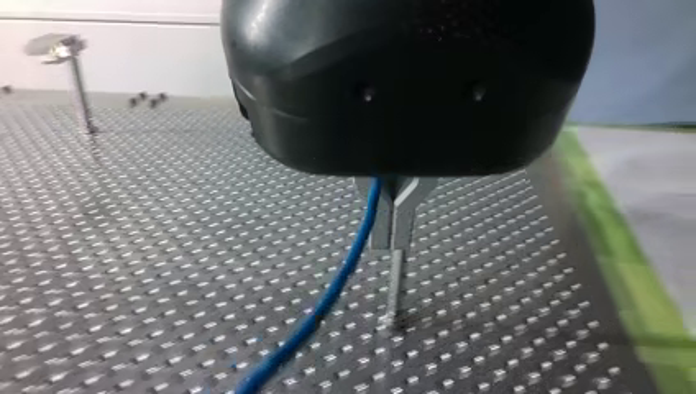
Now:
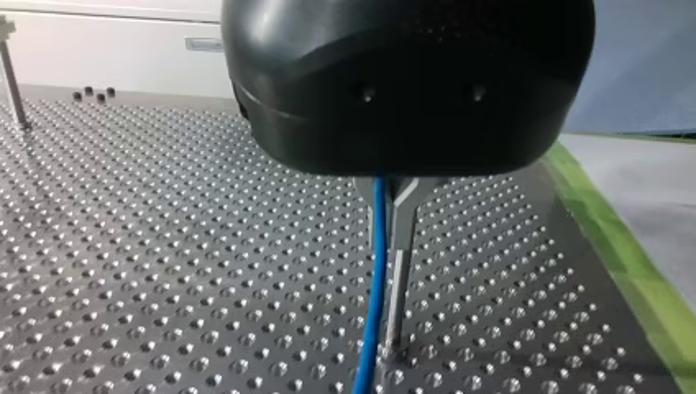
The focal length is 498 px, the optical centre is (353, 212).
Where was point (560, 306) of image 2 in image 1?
[546, 285]
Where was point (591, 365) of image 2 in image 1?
[565, 335]
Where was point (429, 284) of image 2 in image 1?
[433, 266]
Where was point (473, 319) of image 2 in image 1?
[466, 296]
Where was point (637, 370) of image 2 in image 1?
[605, 339]
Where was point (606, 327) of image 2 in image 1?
[585, 303]
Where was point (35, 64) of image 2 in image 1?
[92, 70]
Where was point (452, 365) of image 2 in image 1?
[443, 333]
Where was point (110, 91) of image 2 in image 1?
[162, 96]
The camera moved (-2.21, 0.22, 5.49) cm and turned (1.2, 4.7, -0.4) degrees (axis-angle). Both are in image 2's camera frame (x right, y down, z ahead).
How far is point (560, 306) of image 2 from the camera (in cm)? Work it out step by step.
In image 1: (546, 285)
Lens distortion: small
Corrected for the turn = (546, 285) rotated by (-1.2, -4.7, 0.4) degrees = (500, 295)
Shift in x = 500 − 560 = -60 px
Pixels from centre = 500 − 353 = 147 px
Depth = (focal length × move right − pixels from centre × move ahead) / shift = (498 × (-2.21) − 147 × 5.49) / (-60) = (-1100.58 − 807.03) / (-60) = -1907.61 / (-60) = 31.8 cm
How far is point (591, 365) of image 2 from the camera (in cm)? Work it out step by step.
In image 1: (565, 335)
Lens distortion: small
Corrected for the turn = (565, 335) rotated by (-1.2, -4.7, 0.4) degrees = (518, 343)
Shift in x = 518 − 591 = -73 px
Pixels from centre = 518 − 353 = 165 px
Depth = (focal length × move right − pixels from centre × move ahead) / shift = (498 × (-2.21) − 165 × 5.49) / (-73) = (-1100.58 − 905.85) / (-73) = -2006.43 / (-73) = 27.5 cm
